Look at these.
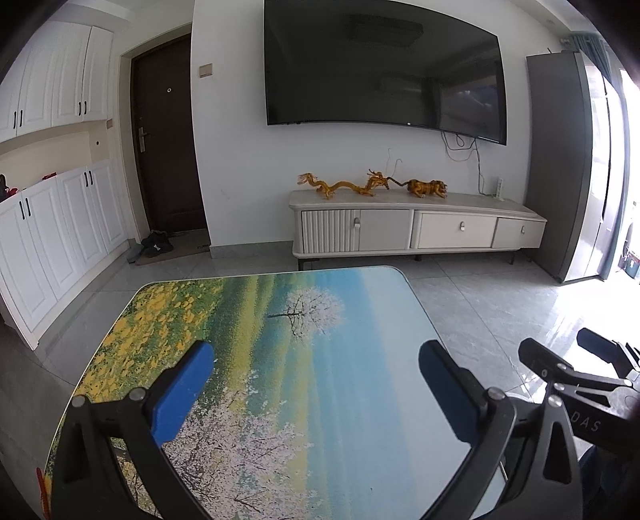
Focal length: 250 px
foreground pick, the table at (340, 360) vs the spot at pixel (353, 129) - the table at (340, 360)
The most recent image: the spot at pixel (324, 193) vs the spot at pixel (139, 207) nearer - the spot at pixel (324, 193)
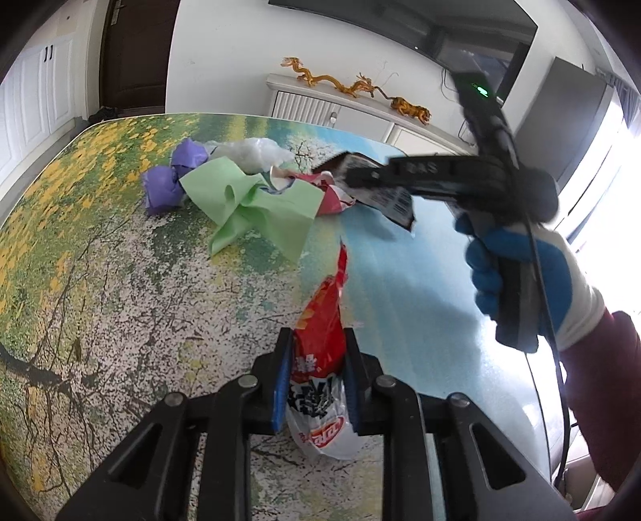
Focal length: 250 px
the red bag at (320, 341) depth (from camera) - 10.0 cm
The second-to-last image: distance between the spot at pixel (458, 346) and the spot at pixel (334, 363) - 81.1 cm
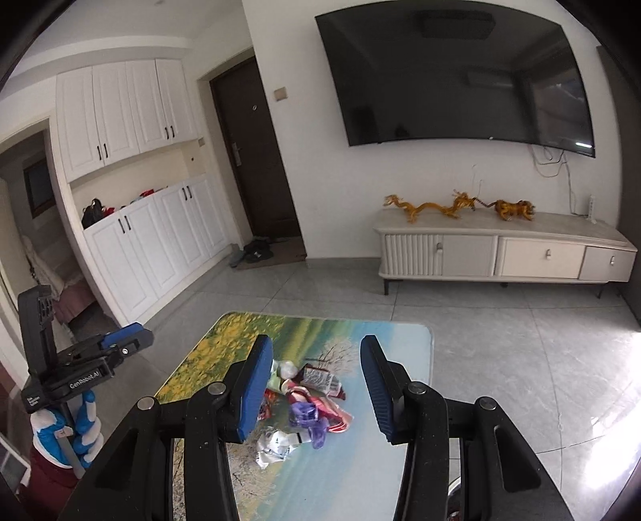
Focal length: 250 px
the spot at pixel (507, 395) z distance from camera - 64.7 cm
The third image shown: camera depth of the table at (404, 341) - 47.3 cm
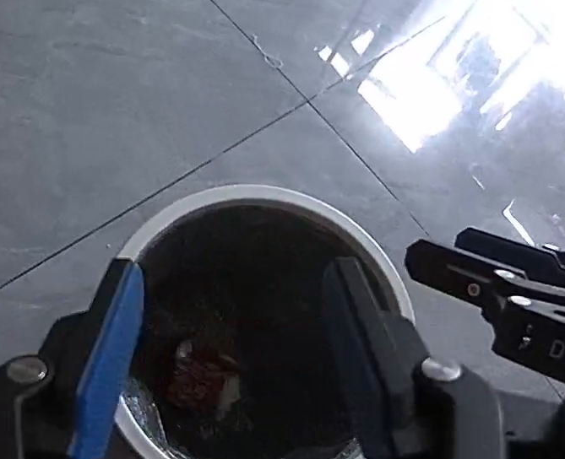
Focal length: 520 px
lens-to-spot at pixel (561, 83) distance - 114.9 cm
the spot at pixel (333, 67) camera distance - 88.2 cm
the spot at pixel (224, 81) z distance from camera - 78.8 cm
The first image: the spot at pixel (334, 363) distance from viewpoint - 30.3 cm
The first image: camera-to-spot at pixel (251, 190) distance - 140.4 cm
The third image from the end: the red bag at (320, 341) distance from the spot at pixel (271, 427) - 4.3 cm
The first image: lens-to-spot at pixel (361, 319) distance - 37.2 cm
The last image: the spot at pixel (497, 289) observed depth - 18.2 cm
